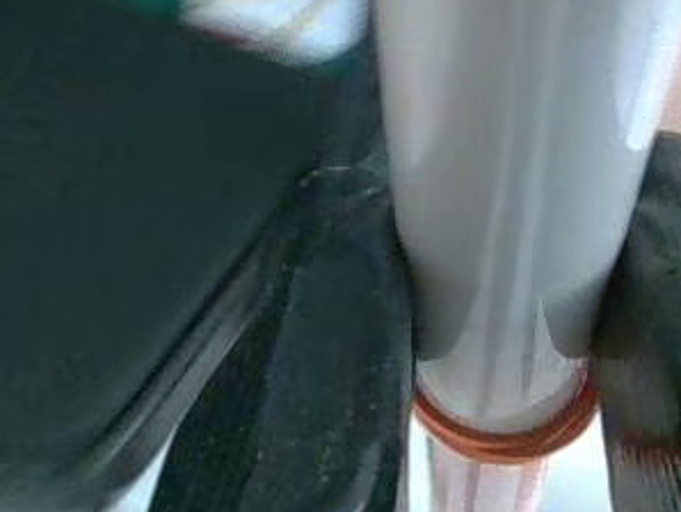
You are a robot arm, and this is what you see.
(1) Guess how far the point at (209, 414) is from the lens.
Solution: 6.7 centimeters.
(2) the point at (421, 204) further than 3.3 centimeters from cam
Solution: Yes.
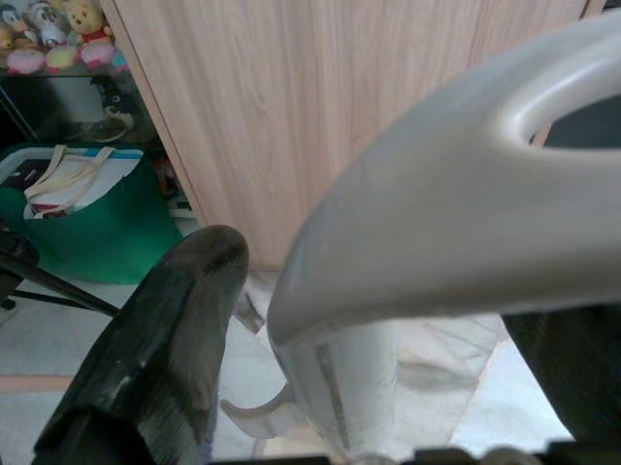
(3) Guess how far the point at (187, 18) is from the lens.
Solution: 48.3 centimeters.
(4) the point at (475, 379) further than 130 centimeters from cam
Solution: No.
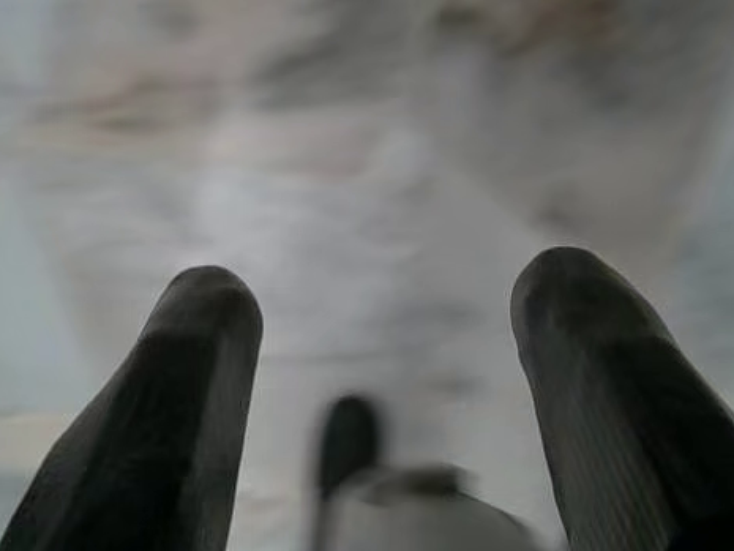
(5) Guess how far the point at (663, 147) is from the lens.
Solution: 76.3 centimeters.
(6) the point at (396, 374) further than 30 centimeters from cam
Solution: Yes.
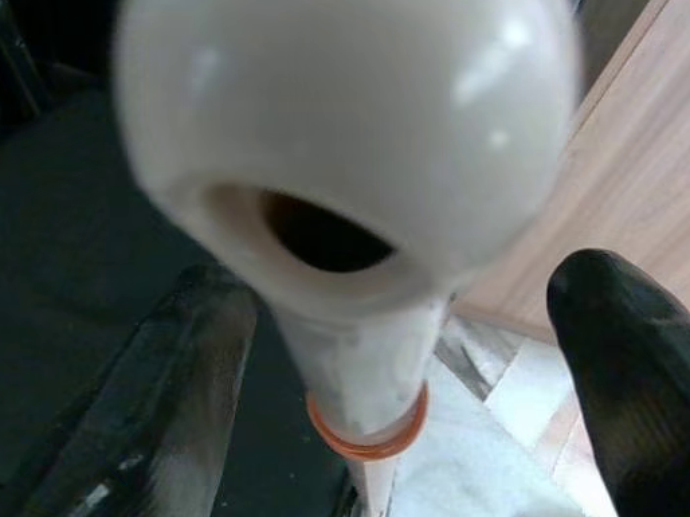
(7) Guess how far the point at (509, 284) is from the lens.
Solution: 85.9 centimeters.
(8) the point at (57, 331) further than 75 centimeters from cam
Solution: No.
